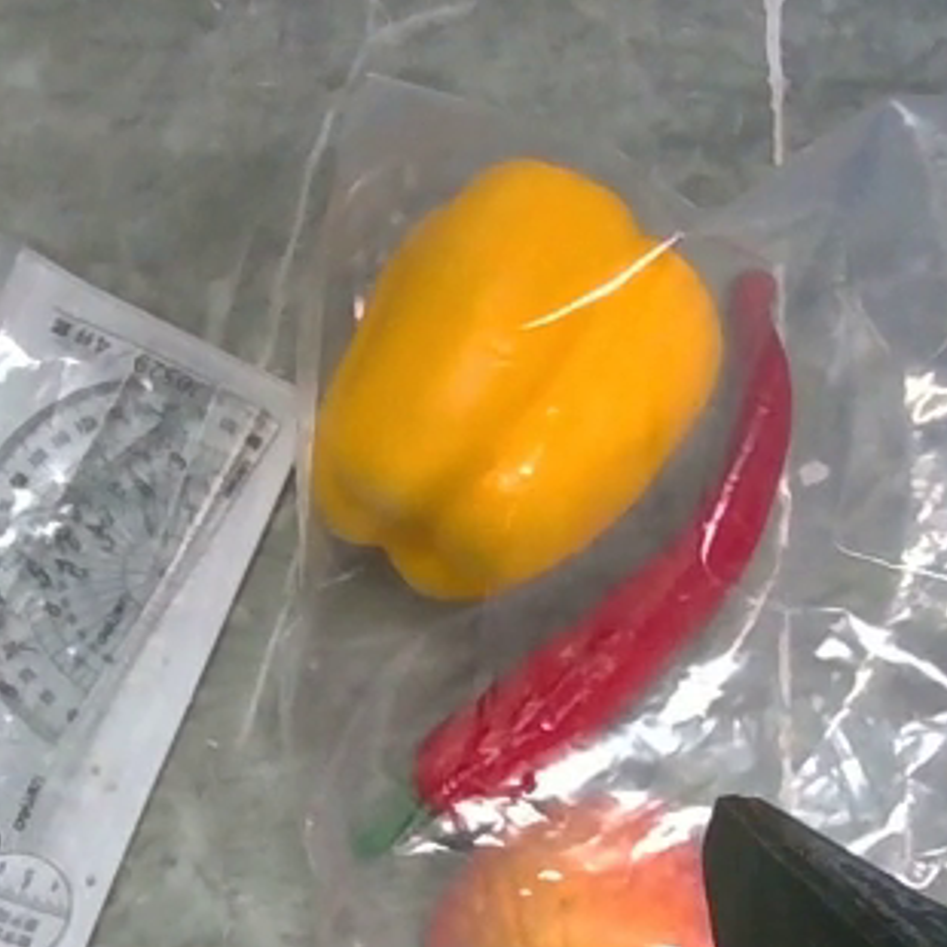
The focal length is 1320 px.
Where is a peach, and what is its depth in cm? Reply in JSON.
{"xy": [566, 927], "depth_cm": 26.8}
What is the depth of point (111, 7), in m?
0.302
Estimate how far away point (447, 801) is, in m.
0.299
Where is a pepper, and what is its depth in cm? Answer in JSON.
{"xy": [520, 383], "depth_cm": 25.6}
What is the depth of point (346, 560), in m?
0.315
